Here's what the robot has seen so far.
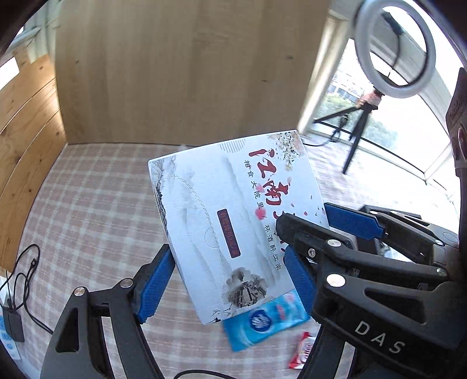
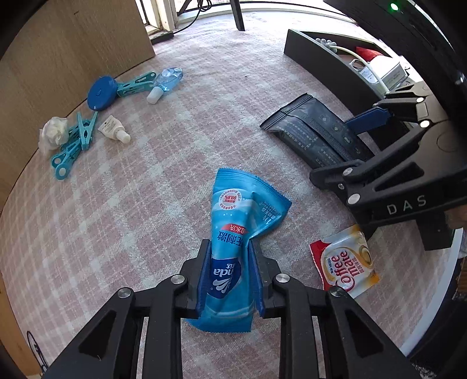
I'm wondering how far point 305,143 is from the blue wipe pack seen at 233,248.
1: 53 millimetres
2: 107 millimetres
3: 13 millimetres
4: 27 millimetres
2

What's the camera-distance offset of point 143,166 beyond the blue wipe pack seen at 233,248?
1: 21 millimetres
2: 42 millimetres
2

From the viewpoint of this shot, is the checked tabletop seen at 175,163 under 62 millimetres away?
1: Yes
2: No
2

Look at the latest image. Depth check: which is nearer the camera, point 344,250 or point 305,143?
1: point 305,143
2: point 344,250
2

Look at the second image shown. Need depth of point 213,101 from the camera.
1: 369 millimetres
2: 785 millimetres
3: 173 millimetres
3

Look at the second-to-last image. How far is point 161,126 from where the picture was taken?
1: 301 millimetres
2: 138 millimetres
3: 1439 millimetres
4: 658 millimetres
1

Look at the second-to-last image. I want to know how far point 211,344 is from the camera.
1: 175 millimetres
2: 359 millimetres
1

